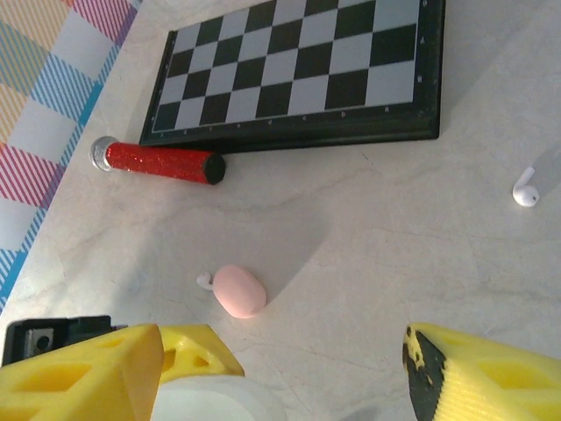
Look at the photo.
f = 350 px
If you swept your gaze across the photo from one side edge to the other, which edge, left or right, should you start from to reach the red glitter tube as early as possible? left
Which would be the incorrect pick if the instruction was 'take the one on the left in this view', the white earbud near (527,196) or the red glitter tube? the white earbud
